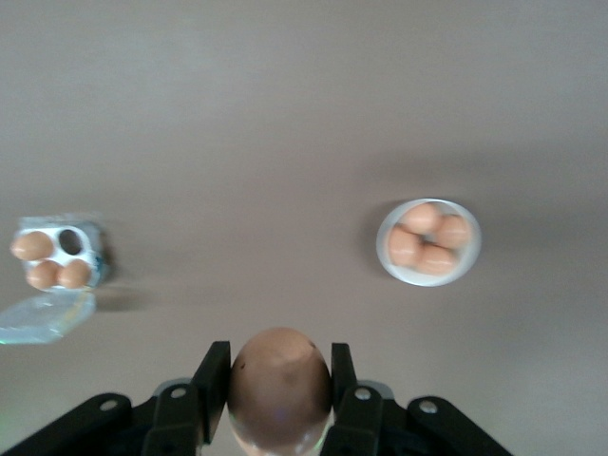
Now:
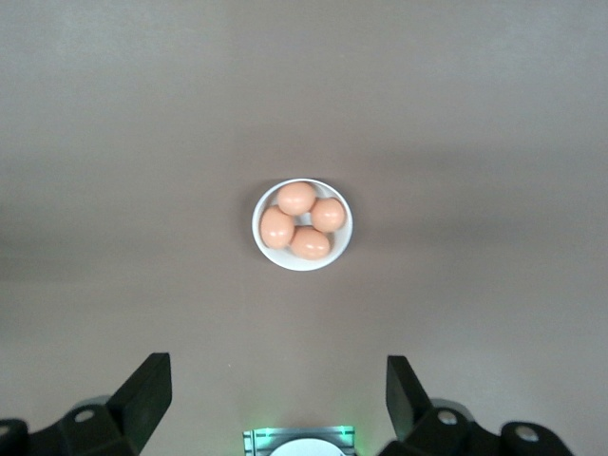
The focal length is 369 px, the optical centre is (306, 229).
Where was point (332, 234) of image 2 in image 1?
[459, 249]
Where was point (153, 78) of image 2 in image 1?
[286, 119]
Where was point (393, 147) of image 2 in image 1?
[513, 162]
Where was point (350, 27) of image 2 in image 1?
[468, 53]
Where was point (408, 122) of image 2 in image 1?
[528, 136]
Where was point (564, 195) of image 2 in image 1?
out of view
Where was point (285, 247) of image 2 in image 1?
[412, 264]
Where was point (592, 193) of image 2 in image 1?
out of view
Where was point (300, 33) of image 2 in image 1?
[421, 65]
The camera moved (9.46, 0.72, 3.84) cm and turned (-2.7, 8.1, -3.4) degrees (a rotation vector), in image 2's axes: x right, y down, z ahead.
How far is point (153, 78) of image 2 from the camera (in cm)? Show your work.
Same point in image 1: (286, 119)
Lens distortion: small
With the camera's turn undone = (286, 119) rotated by (2.7, -8.1, 3.4) degrees = (240, 95)
Shift in x = 240 - 153 = 87 px
Pixels from centre = 240 - 306 = -66 px
Depth = (focal length × move right - pixels from centre × move ahead) / shift = (369 × 9.46 - (-66) × 3.84) / 87 = (3490.74 - (-253.44)) / 87 = 3744.18 / 87 = 43.0 cm
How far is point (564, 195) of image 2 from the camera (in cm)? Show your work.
Same point in image 1: out of view, so can't triangulate
Depth ≈ 49.4 cm
